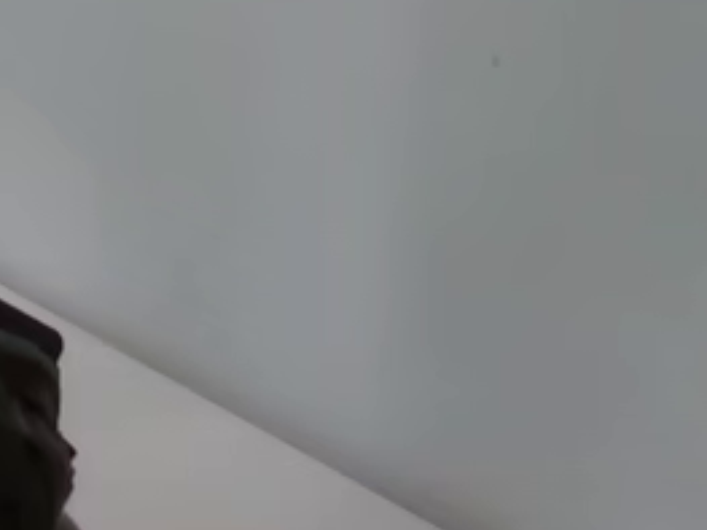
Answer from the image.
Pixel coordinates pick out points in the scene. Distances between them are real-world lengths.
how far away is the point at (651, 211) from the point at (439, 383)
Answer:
10.8 cm
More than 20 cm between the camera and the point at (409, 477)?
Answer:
yes
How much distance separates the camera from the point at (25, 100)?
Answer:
63.3 cm
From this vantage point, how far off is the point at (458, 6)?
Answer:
44.9 cm
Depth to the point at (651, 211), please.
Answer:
41.9 cm
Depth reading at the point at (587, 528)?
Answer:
46.9 cm
